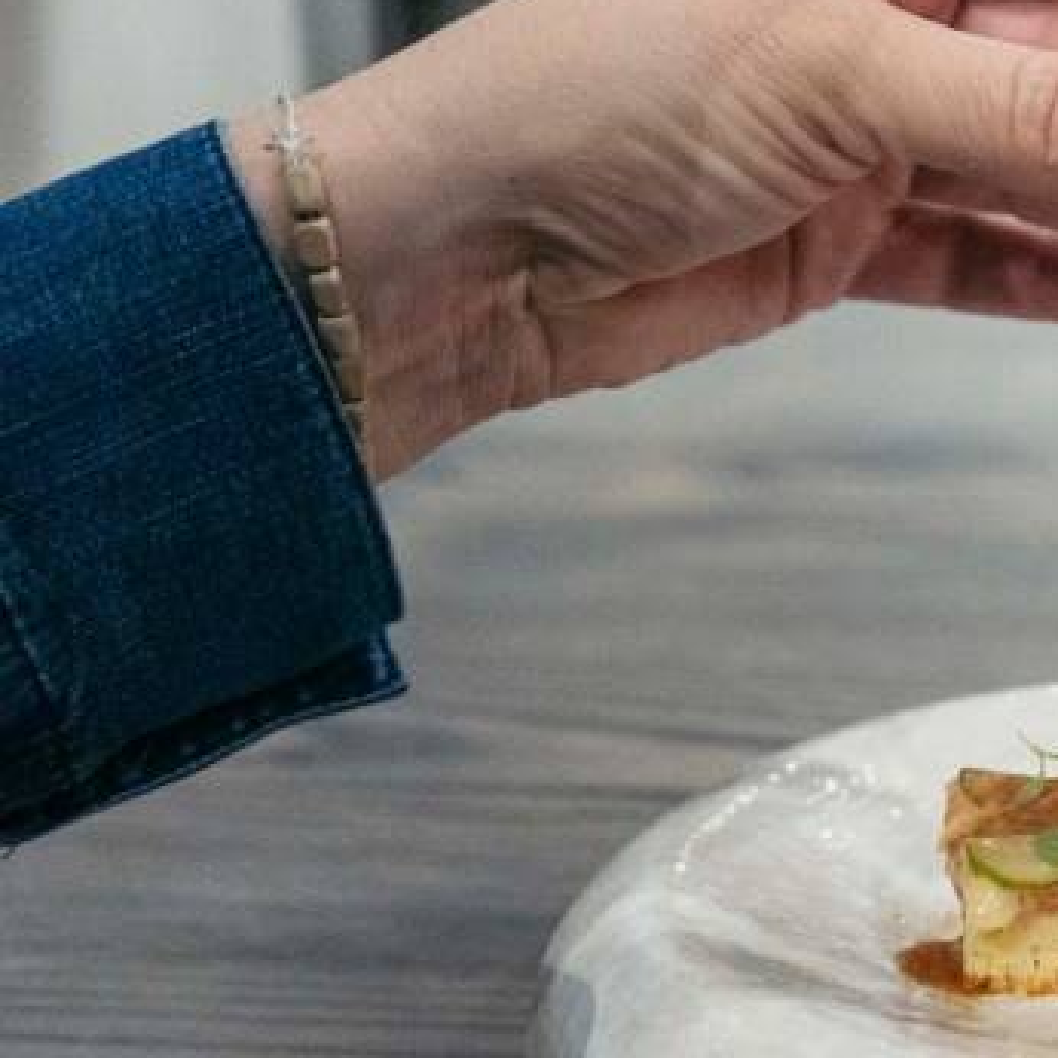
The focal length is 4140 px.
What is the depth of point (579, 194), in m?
0.723
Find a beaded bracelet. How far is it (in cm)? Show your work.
Position in the image: (322, 267)
Edge pixels: (279, 96), (365, 454)
Apparent span = √((365 - 279)² + (454 - 96)²) = 368 px
True span ≈ 6.3 cm
Distance from the camera = focal length · true span / apparent span = 4140 · 6.3 / 368 = 70.9 cm
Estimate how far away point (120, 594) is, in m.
0.682
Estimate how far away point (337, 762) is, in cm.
77.3
